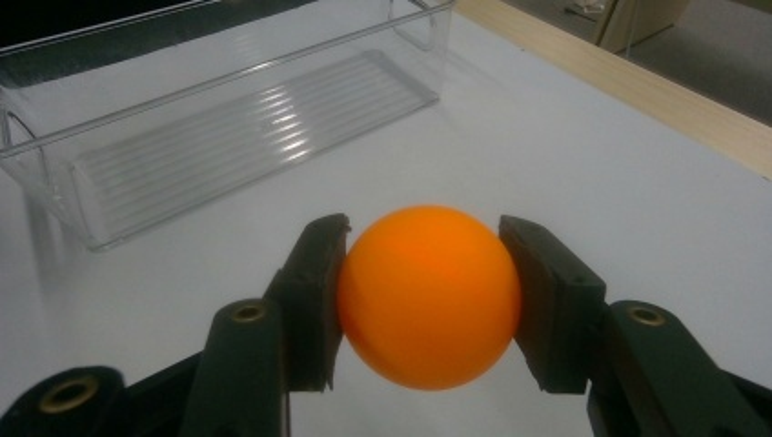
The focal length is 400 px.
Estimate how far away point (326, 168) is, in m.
0.260
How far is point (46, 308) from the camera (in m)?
0.200
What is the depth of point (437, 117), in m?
0.294
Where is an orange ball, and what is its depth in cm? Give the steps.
Pixel: (426, 281)
Edge pixels: (428, 206), (428, 388)
Size in the image = 388 - 206 = 182 px
Physical size ~ 3.6 cm
Depth = focal length * physical size / size in the image = 400 * 3.6 / 182 = 7.9 cm
